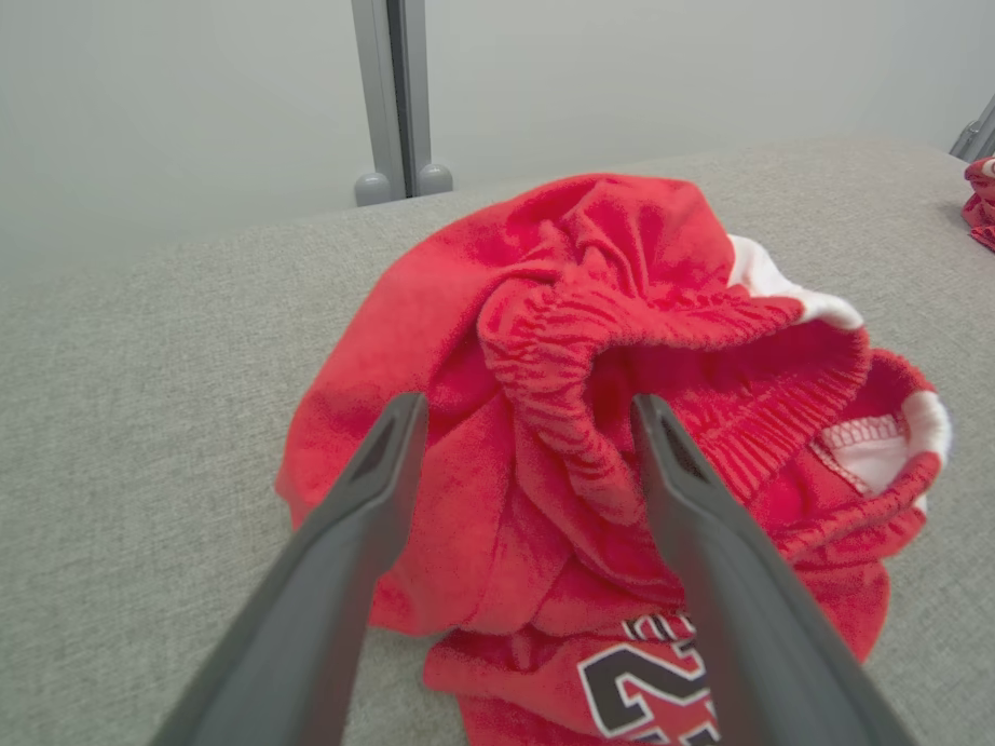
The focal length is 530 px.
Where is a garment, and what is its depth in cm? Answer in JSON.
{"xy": [582, 298], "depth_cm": 10.8}
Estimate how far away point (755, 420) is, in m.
0.132
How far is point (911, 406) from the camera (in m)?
0.140
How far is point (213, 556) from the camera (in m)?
0.148
